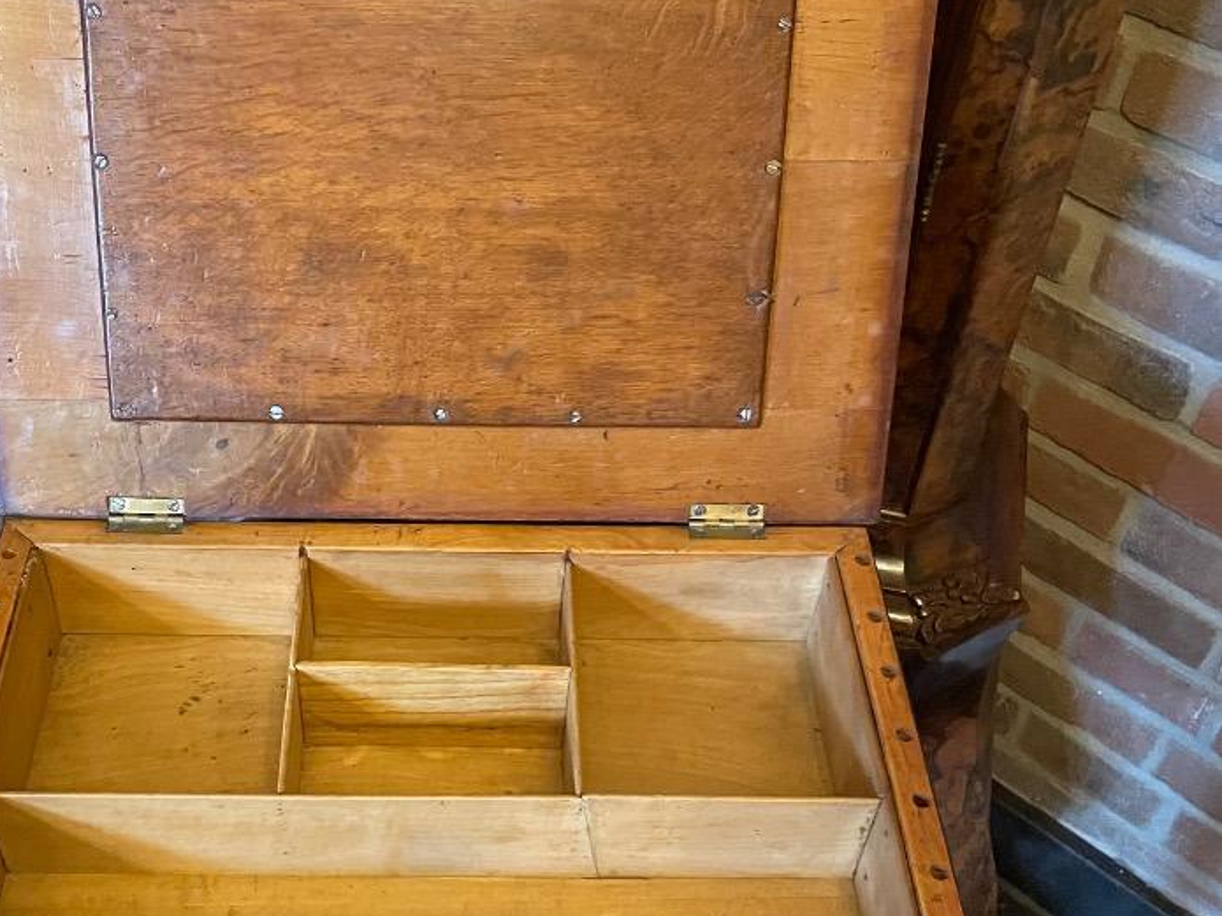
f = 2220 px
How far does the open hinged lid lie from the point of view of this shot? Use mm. 1180 mm
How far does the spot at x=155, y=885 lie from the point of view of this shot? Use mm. 1161 mm
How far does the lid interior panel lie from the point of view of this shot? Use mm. 1183 mm
